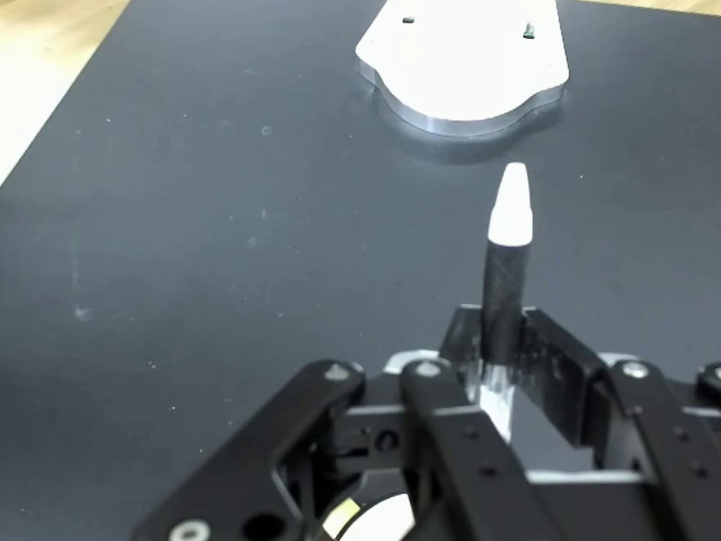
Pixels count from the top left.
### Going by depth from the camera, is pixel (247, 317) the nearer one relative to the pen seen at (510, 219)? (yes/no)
no

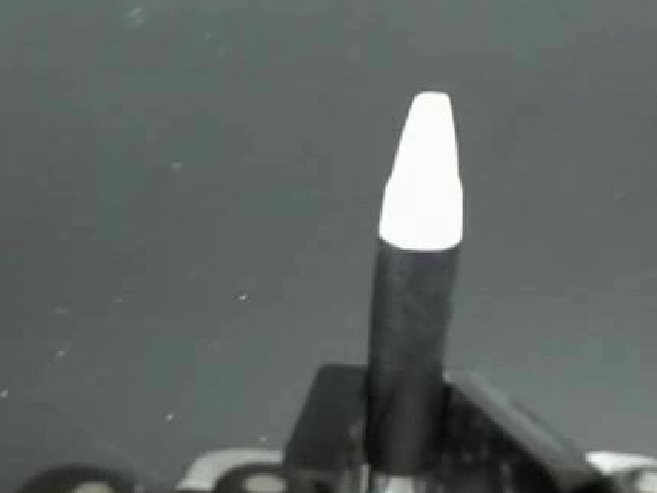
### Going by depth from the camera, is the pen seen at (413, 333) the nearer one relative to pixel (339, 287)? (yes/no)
yes

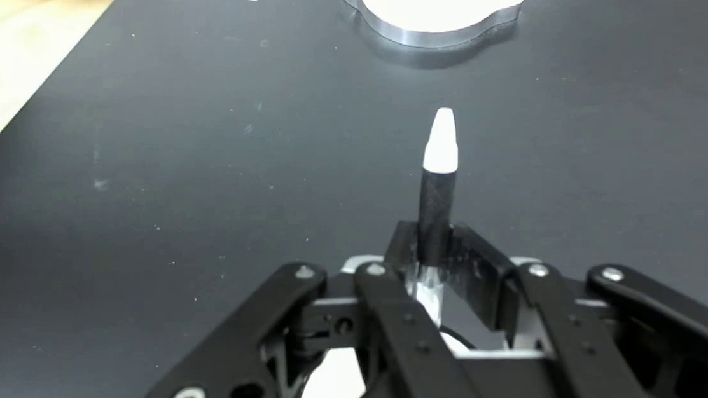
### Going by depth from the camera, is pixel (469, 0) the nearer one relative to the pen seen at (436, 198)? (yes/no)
no

